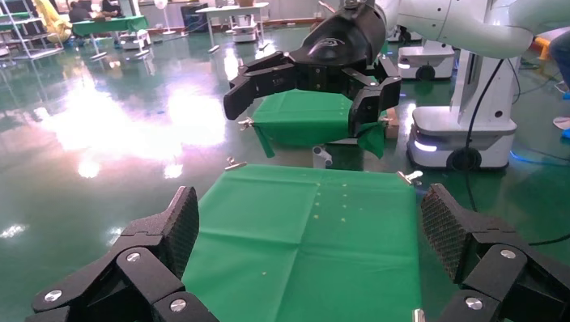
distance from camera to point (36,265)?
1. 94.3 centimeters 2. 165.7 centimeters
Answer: 2
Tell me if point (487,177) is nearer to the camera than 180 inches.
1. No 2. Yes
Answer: 2
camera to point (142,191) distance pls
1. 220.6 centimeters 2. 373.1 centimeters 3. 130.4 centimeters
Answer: 1
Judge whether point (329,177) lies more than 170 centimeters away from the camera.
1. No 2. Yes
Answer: 1
